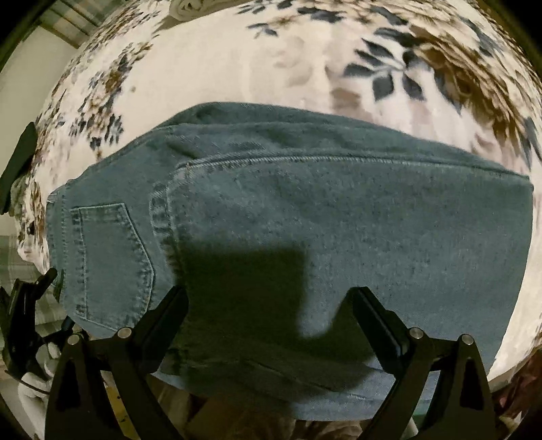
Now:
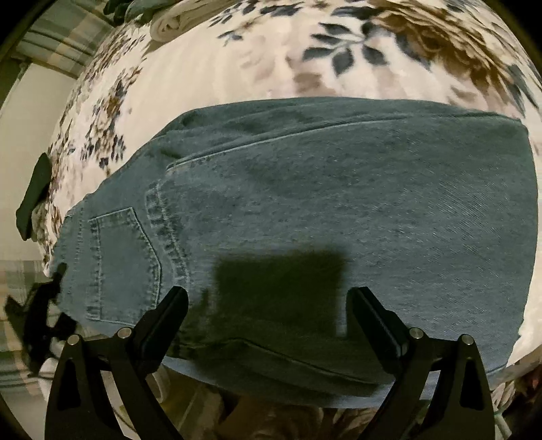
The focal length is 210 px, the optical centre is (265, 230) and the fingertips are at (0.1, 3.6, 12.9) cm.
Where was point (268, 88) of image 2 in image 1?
[301, 96]
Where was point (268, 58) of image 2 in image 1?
[305, 64]
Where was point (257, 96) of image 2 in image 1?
[289, 102]
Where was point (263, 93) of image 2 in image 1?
[295, 100]
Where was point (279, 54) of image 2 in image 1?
[318, 62]
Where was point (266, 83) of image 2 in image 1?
[300, 90]
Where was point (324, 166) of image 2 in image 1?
[360, 199]
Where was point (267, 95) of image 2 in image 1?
[299, 103]
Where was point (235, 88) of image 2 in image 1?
[263, 87]
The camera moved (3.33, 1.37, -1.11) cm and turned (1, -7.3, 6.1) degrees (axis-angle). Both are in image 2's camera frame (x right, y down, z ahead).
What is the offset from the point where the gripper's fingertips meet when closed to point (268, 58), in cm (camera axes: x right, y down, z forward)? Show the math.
In image 1: (305, 64)
Lens distortion: too large to triangulate
Depth: about 14.5 cm
Right of the camera: about 0.3 cm
Down from the camera: about -16.0 cm
From the fingertips = (right, down, depth) - fingertips = (0.3, -16.0, 14.5) - (0.1, 3.6, 12.9) = (0.2, -19.6, 1.6) cm
Between the fingers? no
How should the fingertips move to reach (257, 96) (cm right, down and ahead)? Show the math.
In image 1: (289, 102)
Lens distortion: large, but it mostly cancels out here
With the camera's turn undone = (289, 102) rotated by (-1, 7.3, -6.1) degrees = (302, 101)
Shift in x = 302 - 257 = 45 px
Pixels from centre = 302 - 265 = 37 px
Depth = (focal length * move right - pixels from centre * move ahead) / shift = (210 * 3.33 - 37 * (-1.11)) / 45 = (699.3 - (-41.07)) / 45 = 740.37 / 45 = 16.5 cm
Right of the camera: about -0.7 cm
Down from the camera: about -12.5 cm
From the fingertips = (right, down, depth) - fingertips = (-0.7, -12.5, 16.5) - (0.1, 3.6, 12.9) = (-0.8, -16.1, 3.6) cm
Between the fingers? no
